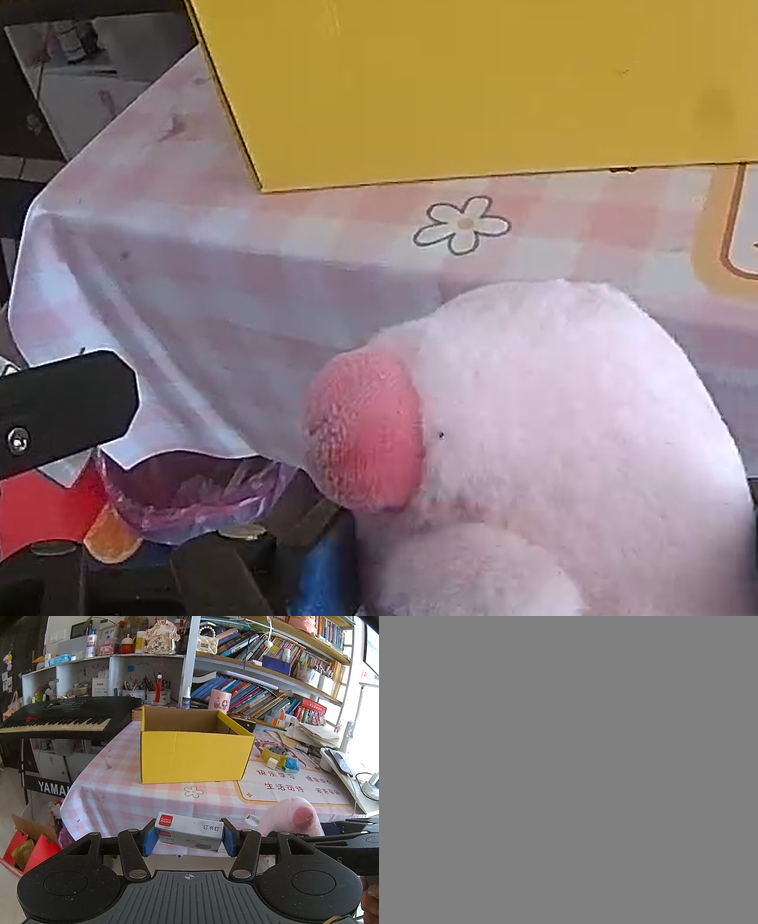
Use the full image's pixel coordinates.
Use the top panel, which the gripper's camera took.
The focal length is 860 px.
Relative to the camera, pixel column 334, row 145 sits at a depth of 37.7 cm.
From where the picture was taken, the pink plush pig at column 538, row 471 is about 10.9 cm away.
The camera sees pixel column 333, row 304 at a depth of 37.7 cm.
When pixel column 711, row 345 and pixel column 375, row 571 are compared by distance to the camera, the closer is pixel column 375, row 571.
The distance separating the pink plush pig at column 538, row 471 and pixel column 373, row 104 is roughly 27.0 cm.
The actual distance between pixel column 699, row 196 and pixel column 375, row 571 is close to 26.4 cm.
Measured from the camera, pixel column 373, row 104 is 35.6 cm away.
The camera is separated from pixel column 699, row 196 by 33.0 cm.
